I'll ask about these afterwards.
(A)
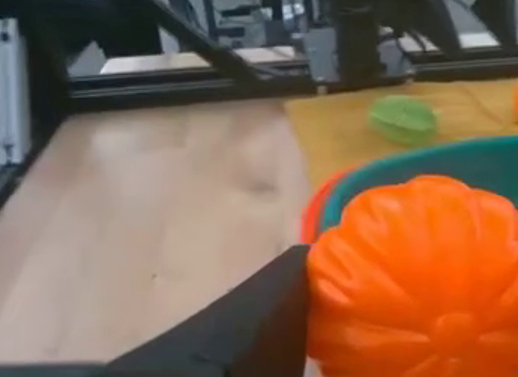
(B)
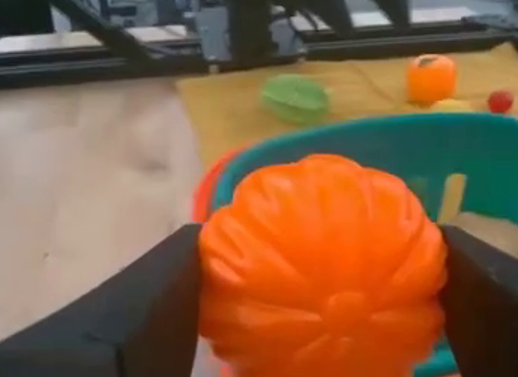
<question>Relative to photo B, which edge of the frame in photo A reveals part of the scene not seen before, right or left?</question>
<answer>Left</answer>
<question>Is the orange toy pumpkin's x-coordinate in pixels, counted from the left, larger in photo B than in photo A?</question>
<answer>No</answer>
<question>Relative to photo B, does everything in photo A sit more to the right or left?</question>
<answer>Right</answer>
